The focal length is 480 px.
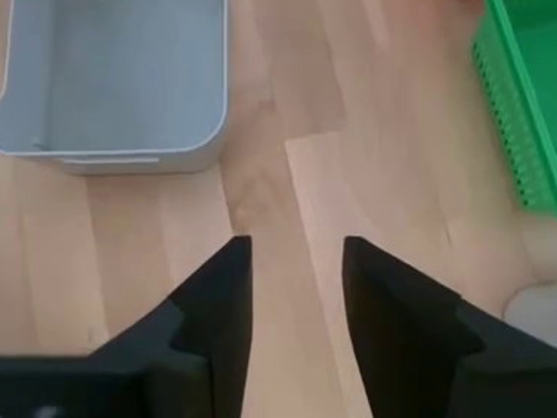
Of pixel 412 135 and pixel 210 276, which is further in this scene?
pixel 412 135

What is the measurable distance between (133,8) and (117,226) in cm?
16.3

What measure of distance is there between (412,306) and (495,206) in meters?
0.286

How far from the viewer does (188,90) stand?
0.334m

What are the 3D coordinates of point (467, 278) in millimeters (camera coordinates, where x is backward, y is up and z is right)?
(-323, -45, 123)

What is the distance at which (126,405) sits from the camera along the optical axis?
3.4 centimetres

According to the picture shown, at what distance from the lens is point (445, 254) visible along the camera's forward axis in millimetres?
325

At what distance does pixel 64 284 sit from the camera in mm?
310

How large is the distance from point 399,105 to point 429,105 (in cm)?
2.1

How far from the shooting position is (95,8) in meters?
0.340

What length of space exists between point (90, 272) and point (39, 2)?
0.194 m

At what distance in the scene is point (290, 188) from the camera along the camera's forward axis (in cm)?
32.6

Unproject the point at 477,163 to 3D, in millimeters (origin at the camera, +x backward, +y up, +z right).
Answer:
(-336, 32, 137)

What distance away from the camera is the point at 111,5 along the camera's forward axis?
341mm

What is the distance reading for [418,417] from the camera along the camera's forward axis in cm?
7.3

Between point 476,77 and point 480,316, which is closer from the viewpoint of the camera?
point 480,316

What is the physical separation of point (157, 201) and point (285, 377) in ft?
0.465

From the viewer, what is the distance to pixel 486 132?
339 millimetres

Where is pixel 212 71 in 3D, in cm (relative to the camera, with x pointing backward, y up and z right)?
(-33.6, 9.9, -4.8)

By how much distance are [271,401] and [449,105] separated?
0.766ft
